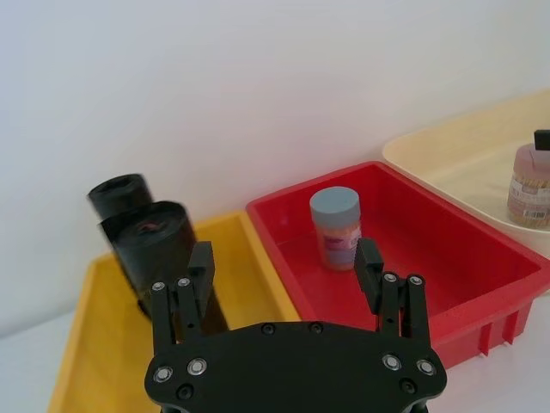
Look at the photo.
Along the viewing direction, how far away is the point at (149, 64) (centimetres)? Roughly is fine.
35 cm
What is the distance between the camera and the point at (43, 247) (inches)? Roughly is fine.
16 in
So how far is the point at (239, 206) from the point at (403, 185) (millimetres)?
207 mm
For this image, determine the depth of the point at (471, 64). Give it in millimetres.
466 mm
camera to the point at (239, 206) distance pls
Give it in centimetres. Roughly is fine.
45 cm
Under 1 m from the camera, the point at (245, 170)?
yes
